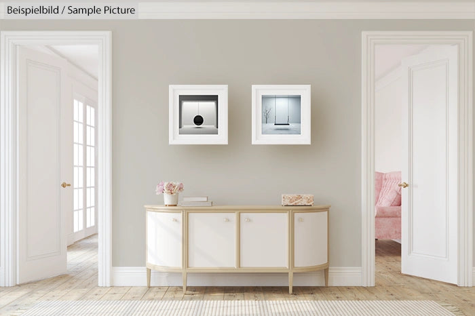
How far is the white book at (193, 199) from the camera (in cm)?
410.5
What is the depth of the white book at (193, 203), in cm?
410.2
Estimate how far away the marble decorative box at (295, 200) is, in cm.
408.2
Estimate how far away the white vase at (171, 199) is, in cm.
410.2
